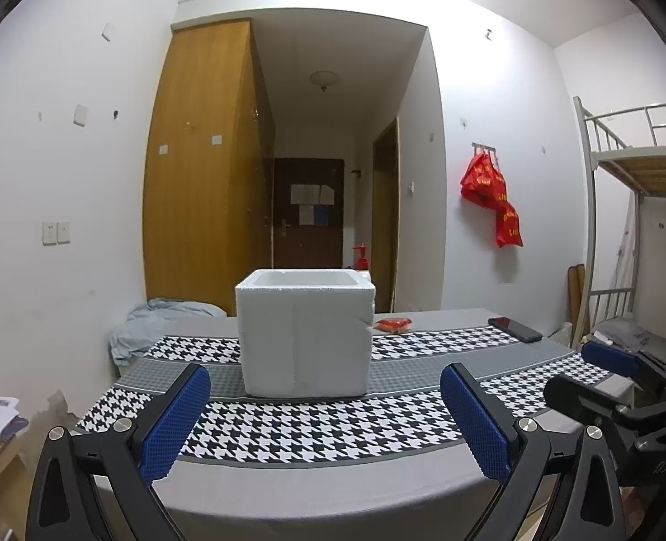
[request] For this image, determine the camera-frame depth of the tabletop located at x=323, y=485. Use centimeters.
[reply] That's 20.8 cm.
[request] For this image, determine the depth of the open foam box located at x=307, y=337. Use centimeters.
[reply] That's 34.9 cm.
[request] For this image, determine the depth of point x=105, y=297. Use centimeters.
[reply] That's 104.6 cm.
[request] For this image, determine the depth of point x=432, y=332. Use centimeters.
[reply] That's 63.3 cm.
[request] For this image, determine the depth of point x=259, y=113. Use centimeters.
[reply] That's 229.9 cm.
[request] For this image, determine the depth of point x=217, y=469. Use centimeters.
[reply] That's 21.2 cm.
